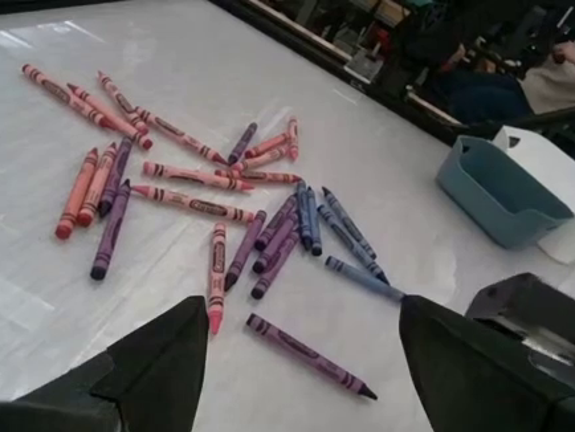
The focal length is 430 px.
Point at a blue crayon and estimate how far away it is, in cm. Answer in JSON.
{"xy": [368, 263], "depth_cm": 33.2}
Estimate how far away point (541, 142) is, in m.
0.573
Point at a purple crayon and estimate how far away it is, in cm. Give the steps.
Location: (259, 325)
Edge pixels: (248, 318), (376, 398)
Size in pixels = √((376 − 248)² + (398 − 318)²) = 151 px
Physical size ≈ 8.5 cm
Depth = focal length × physical size / size in pixels = 430 × 8.5 / 151 = 24.2 cm
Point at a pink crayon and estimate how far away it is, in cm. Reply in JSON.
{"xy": [153, 170], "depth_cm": 29.4}
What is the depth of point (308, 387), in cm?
23.1
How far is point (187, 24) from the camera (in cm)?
52.9
